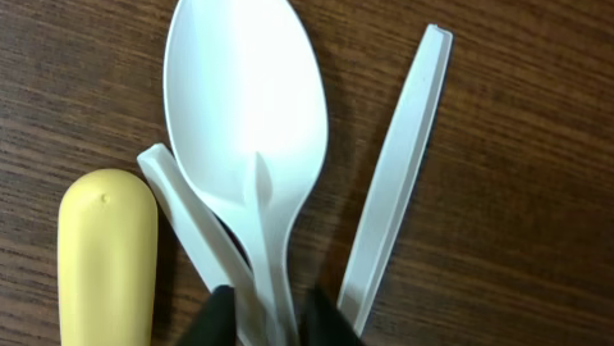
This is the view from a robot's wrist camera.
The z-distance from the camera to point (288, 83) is 0.10 metres.
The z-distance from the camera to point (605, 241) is 0.14 metres.
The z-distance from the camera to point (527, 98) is 0.13 metres.
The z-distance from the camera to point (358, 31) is 0.11 metres.
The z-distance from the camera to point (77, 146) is 0.10 metres.
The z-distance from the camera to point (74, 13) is 0.10 metres.
